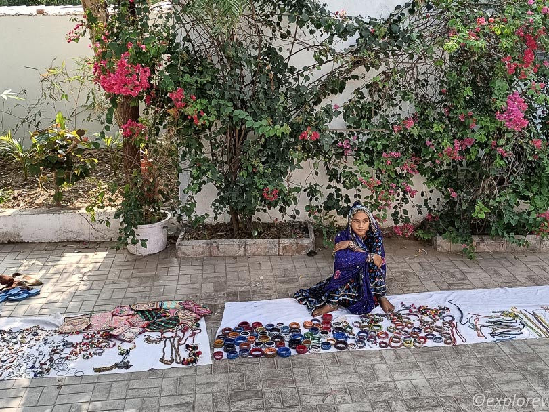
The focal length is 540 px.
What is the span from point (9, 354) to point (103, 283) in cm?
124

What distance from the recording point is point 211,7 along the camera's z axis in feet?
14.8

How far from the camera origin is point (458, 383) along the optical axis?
364 cm

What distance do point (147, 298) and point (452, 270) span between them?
3024 millimetres

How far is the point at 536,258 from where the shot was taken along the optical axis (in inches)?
225

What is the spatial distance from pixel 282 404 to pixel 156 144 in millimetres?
3122

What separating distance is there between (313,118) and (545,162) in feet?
7.85

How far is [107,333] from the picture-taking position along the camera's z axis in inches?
165

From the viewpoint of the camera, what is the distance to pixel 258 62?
17.5ft

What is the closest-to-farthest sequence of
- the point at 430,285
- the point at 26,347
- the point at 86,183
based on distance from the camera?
the point at 26,347 → the point at 430,285 → the point at 86,183

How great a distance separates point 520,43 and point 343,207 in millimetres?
2434

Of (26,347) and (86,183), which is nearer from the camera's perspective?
(26,347)

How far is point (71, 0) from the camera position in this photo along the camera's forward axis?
447 inches

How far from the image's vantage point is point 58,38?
7392 mm

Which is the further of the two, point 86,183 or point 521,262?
point 86,183

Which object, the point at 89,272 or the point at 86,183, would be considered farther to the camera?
the point at 86,183

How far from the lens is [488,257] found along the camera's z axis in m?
5.78

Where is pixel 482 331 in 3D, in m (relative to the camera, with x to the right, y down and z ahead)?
(1.68, 1.01, 4.28)

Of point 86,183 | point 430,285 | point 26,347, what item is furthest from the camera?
point 86,183

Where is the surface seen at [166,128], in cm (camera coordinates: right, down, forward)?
(-110, -79, 548)

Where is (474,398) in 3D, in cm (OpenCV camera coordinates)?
(132, 126, 348)

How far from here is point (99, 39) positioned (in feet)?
16.7

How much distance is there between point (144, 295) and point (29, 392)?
1.45m
